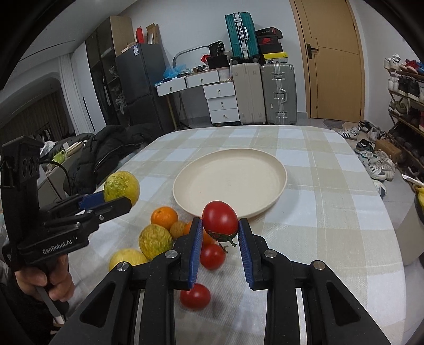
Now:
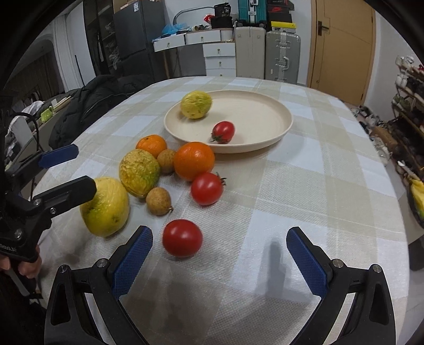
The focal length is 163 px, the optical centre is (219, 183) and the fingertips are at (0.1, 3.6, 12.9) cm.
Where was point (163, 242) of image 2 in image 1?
[180, 299]
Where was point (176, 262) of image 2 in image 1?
[191, 312]
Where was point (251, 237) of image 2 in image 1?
[248, 292]
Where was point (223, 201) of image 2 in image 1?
[226, 264]
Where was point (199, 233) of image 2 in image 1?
[208, 292]
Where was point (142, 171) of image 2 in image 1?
[157, 245]
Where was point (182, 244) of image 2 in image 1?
[195, 301]
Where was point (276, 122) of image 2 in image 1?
[273, 181]
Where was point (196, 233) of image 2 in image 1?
[205, 292]
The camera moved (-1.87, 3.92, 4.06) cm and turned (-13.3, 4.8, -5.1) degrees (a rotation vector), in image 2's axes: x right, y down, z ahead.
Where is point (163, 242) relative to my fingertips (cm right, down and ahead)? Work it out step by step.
In image 1: (180, 299)
Lens distortion: too large to triangulate
Depth ≈ 12.2 cm
Right of the camera ≈ -4.6 cm
Down from the camera ≈ 4.8 cm
From the fingertips = (right, down, depth) - fingertips = (-4.6, 4.8, 12.2) - (0.1, 3.6, 12.9) = (-4.7, 1.2, -0.7) cm
Between the fingers? maybe
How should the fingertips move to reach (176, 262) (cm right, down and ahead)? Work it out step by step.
In image 1: (191, 312)
Lens distortion: too large to triangulate
Depth ≈ 13.2 cm
Right of the camera ≈ -4.0 cm
Down from the camera ≈ 7.2 cm
From the fingertips = (right, down, depth) - fingertips = (-4.0, 7.2, 13.2) - (0.1, 3.6, 12.9) = (-4.1, 3.6, 0.3) cm
Between the fingers? no
